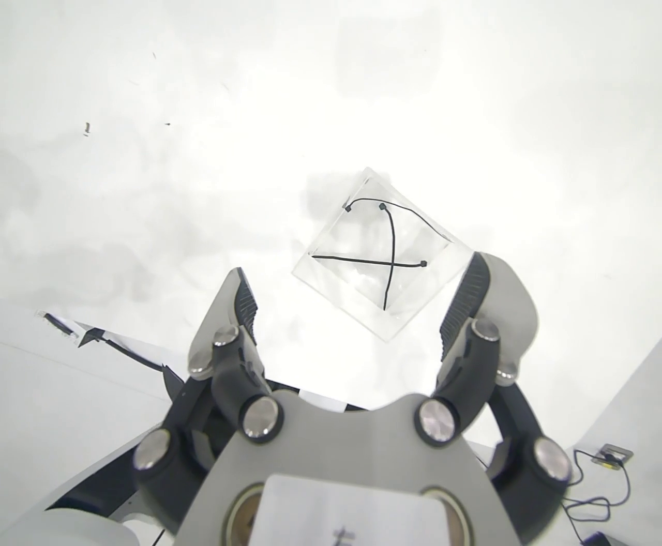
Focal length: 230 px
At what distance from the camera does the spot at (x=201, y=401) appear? 7.5cm
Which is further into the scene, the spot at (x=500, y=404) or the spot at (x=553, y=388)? the spot at (x=553, y=388)
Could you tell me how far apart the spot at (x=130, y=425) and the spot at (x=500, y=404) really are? 203.6cm
